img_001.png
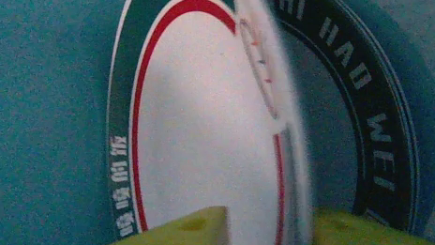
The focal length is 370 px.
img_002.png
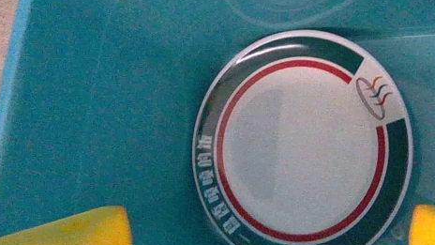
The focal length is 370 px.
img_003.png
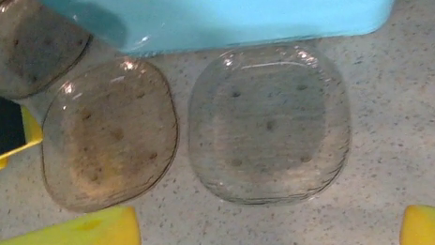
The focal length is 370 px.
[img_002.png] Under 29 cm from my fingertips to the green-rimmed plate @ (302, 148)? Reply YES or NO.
YES
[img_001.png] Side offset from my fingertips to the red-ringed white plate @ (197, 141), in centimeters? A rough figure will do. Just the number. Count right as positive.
-3
